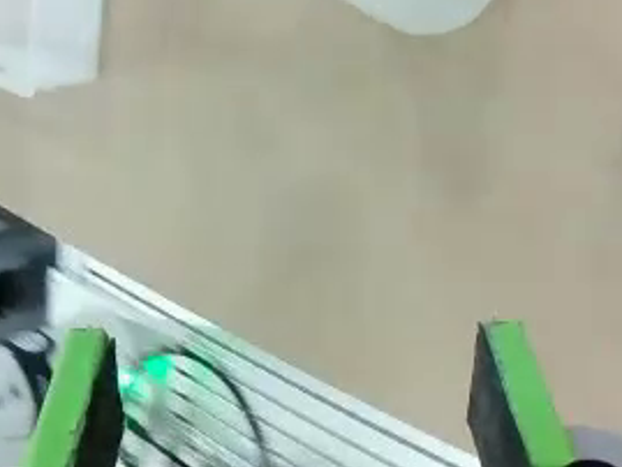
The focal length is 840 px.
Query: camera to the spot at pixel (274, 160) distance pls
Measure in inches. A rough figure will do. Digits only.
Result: 23
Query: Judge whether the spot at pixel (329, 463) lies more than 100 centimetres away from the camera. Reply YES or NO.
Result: NO.
